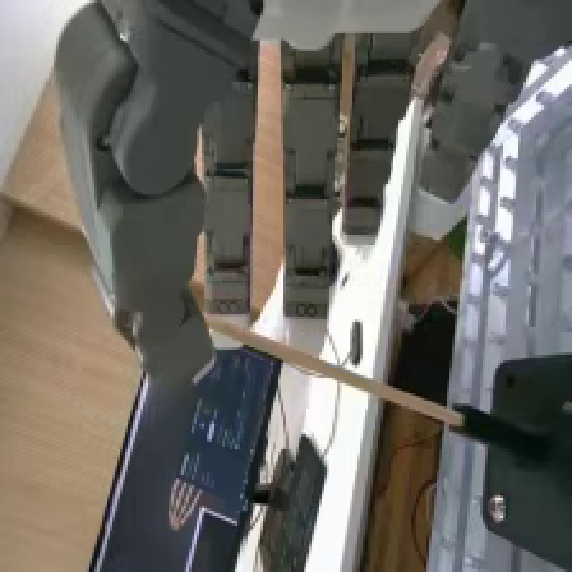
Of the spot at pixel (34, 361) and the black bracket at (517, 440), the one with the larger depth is the spot at pixel (34, 361).
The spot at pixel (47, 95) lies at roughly two hundred fifty centimetres from the camera.
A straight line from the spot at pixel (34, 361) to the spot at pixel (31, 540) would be eighty-five centimetres long.
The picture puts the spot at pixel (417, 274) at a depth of one hundred ninety-three centimetres.
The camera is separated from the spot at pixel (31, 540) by two hundred twenty-one centimetres.
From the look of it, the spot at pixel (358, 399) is fifty-seven centimetres from the camera.
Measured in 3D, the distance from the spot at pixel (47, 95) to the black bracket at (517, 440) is three hundred eighteen centimetres.
